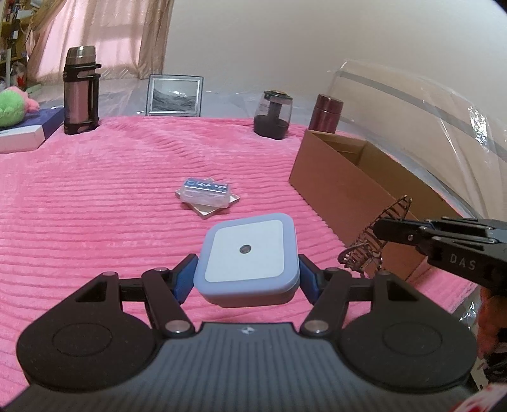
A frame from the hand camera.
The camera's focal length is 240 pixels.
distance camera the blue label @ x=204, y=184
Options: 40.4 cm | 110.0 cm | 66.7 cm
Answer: 40.4 cm
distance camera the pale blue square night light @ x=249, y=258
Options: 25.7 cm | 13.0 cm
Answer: 13.0 cm
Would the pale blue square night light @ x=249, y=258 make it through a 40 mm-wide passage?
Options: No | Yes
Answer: No
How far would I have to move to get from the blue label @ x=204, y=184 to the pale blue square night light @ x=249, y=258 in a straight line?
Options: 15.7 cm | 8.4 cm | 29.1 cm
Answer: 29.1 cm
